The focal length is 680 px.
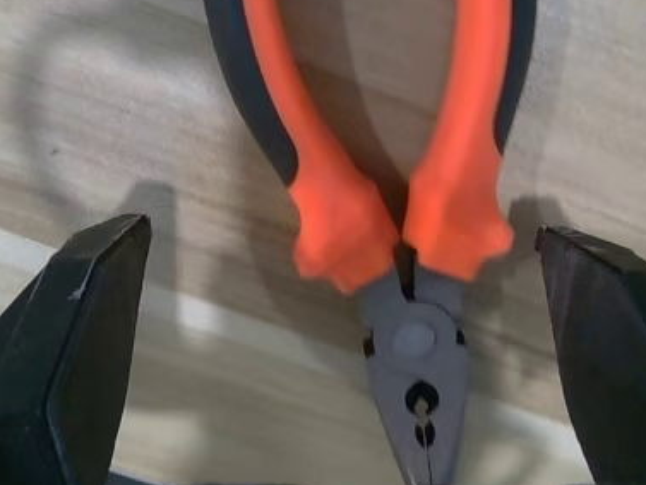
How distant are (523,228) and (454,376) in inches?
1.39

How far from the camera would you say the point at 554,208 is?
0.485 ft

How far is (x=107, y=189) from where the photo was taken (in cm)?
14.9

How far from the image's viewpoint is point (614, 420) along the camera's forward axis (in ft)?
0.33

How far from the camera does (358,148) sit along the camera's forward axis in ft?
0.46

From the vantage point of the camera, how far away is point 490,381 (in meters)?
0.16

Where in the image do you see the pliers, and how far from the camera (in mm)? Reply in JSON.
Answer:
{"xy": [454, 199], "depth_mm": 127}

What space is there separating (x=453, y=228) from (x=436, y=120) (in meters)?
0.03

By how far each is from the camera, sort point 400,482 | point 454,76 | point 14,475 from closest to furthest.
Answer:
point 14,475 < point 454,76 < point 400,482

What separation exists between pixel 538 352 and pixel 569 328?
0.137 feet

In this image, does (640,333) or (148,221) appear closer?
(640,333)

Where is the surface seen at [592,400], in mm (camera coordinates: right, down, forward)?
(42, 25, 109)

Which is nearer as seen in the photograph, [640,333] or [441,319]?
[640,333]

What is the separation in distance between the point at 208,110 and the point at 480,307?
0.245ft

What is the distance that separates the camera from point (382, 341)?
13.8 cm

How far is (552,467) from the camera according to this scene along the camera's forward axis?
168mm

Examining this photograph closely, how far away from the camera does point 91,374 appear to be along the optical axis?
3.56 inches

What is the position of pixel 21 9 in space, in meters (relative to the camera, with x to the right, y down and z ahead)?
(-0.063, -0.048, 0.134)
